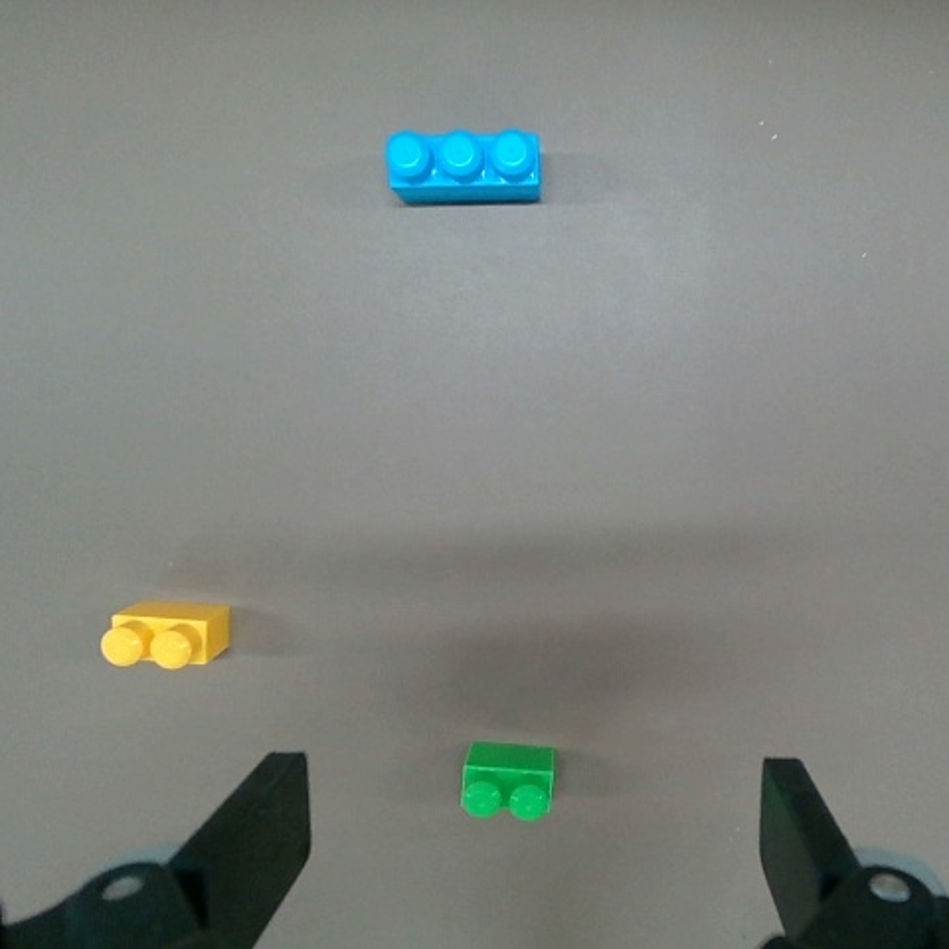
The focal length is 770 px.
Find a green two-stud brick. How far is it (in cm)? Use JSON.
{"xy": [511, 781], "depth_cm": 52.8}
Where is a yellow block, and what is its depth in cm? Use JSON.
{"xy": [167, 635], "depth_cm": 49.4}
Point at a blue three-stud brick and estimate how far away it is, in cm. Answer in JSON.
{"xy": [463, 165], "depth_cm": 46.1}
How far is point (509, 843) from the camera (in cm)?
57.8
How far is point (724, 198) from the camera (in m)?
0.519
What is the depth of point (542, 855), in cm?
58.0
